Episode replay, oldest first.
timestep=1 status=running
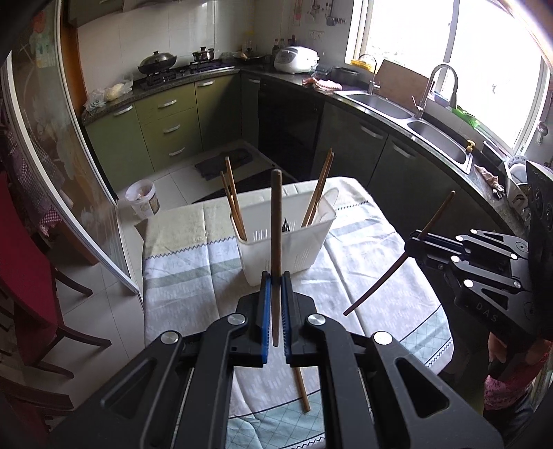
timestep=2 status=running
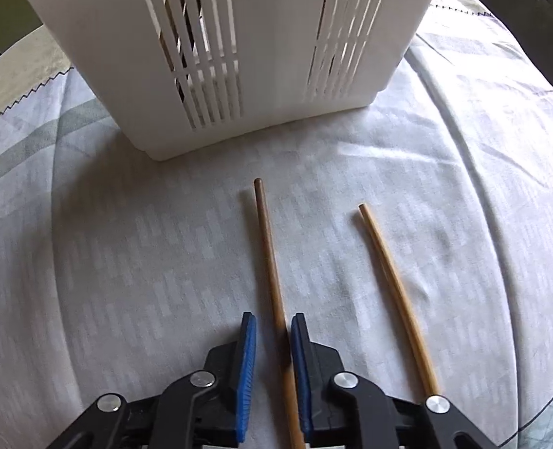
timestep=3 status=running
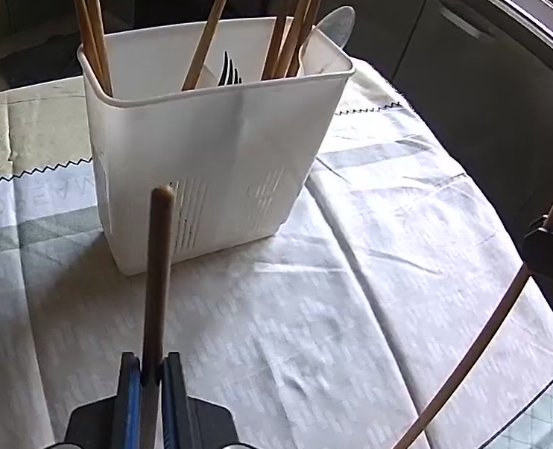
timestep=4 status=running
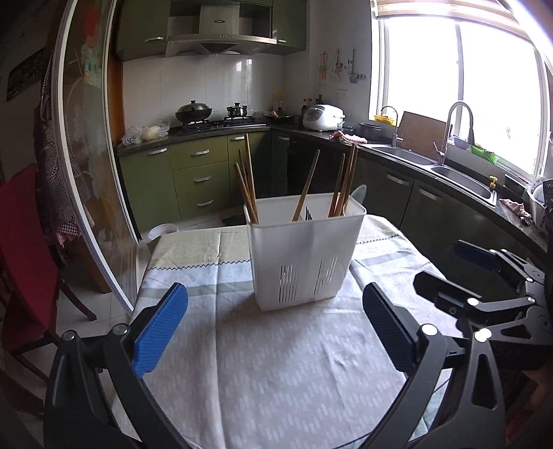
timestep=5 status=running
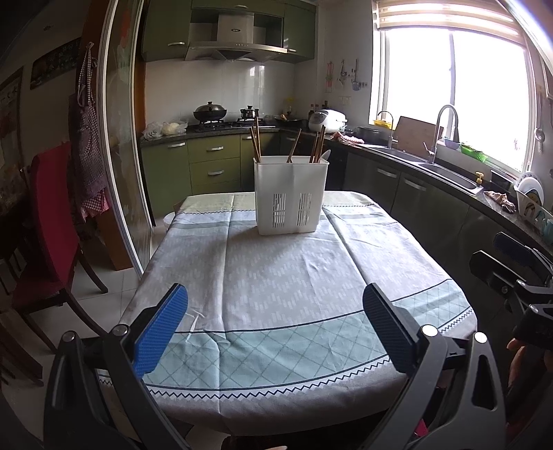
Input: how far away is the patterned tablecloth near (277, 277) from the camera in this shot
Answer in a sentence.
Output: The camera's distance to the patterned tablecloth near (277, 277) comes out to 350 millimeters.
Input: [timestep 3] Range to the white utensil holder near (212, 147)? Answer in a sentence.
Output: The estimated depth of the white utensil holder near (212, 147) from the camera is 237 millimeters.
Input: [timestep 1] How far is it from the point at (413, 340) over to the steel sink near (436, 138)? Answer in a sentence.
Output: The vector from the point at (413, 340) to the steel sink near (436, 138) has a length of 1123 millimeters.
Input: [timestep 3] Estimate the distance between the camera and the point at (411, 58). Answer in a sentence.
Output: The camera's distance to the point at (411, 58) comes out to 956 millimeters.
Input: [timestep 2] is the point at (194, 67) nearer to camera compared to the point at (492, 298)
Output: yes
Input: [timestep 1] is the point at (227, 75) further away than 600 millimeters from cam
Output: yes
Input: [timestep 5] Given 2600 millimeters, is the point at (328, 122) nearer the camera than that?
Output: yes
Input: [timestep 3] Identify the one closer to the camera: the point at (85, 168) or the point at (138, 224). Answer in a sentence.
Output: Of the point at (85, 168) and the point at (138, 224), nearest the camera position is the point at (138, 224).
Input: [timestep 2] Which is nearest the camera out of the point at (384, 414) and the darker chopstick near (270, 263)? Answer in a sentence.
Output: When the point at (384, 414) and the darker chopstick near (270, 263) are compared by distance to the camera, the closer is the point at (384, 414).
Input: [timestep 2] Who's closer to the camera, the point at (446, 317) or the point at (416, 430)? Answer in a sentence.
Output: Looking at the point at (446, 317) and the point at (416, 430), the camera sits closer to the point at (416, 430).
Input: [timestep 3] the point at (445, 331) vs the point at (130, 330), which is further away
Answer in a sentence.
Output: Between the point at (445, 331) and the point at (130, 330), the more distant from the lens is the point at (445, 331).
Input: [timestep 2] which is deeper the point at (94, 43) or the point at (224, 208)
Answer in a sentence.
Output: Of the point at (94, 43) and the point at (224, 208), the more remote from the camera is the point at (224, 208).
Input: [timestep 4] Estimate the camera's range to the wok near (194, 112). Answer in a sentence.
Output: The camera is separated from the wok near (194, 112) by 1438 millimeters.
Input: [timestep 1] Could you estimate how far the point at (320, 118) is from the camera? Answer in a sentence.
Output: The point at (320, 118) appears at a camera distance of 1059 millimeters.
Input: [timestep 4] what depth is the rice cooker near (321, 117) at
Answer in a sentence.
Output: In camera coordinates, the rice cooker near (321, 117) has a depth of 1384 millimeters.
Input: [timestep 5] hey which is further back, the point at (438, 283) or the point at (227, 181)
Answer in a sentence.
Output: In terms of distance to the camera, between the point at (438, 283) and the point at (227, 181) the larger belongs to the point at (227, 181).
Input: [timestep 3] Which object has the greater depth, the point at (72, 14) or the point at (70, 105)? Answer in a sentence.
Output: Of the point at (72, 14) and the point at (70, 105), the more distant from the viewpoint is the point at (72, 14).
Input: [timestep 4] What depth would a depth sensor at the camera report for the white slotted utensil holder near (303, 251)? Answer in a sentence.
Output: The depth of the white slotted utensil holder near (303, 251) is 248 millimeters.
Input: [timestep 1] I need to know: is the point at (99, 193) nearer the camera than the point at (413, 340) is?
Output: no
